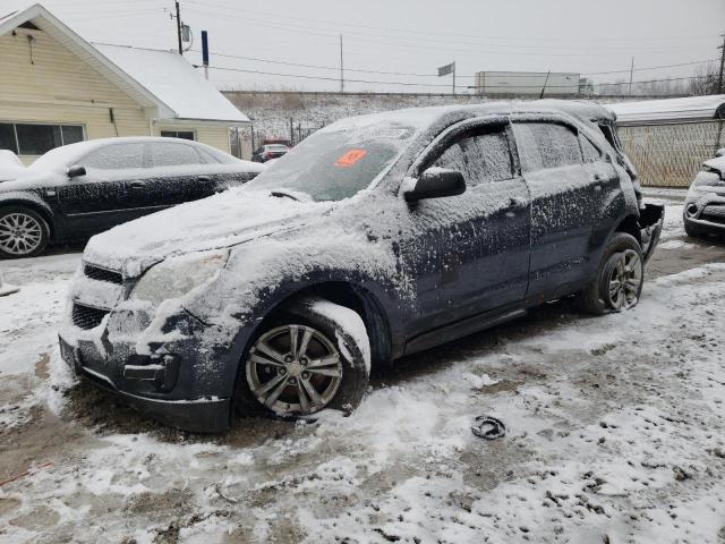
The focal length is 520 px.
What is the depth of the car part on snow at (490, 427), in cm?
278.3
